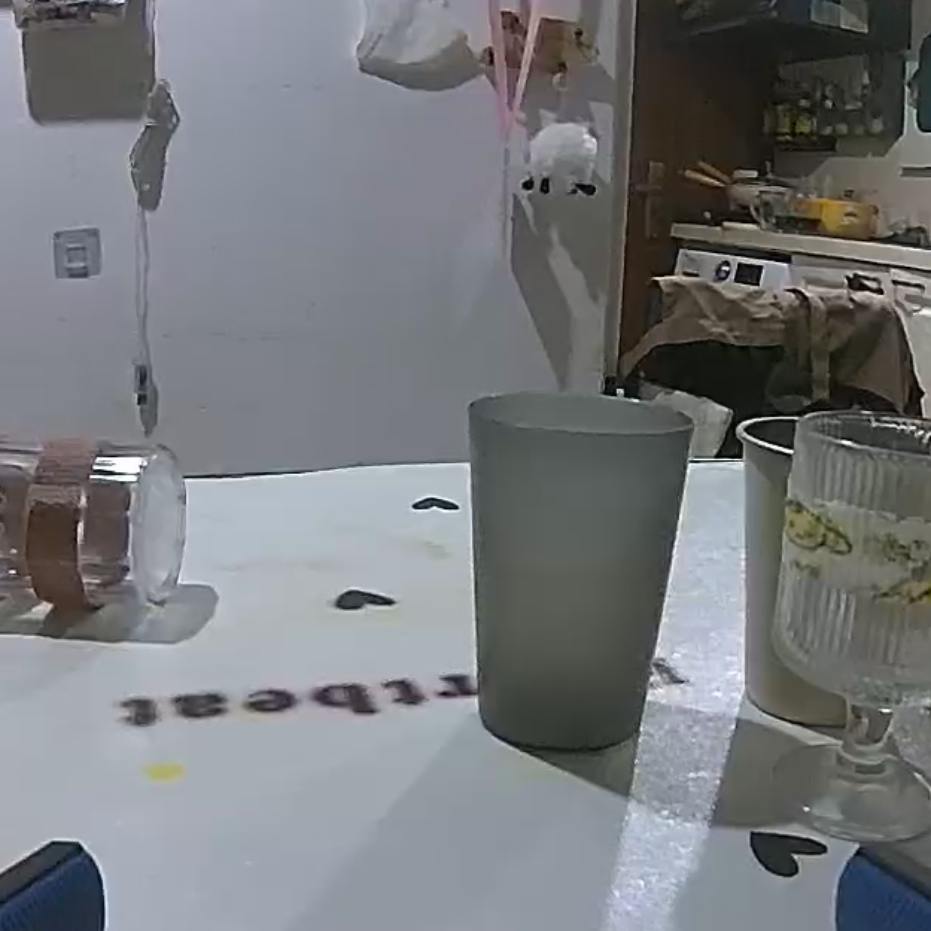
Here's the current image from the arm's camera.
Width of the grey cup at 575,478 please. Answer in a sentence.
I'd say 6.6 centimeters.
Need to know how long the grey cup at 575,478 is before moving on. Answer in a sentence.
It measures roughly 12.9 centimeters.
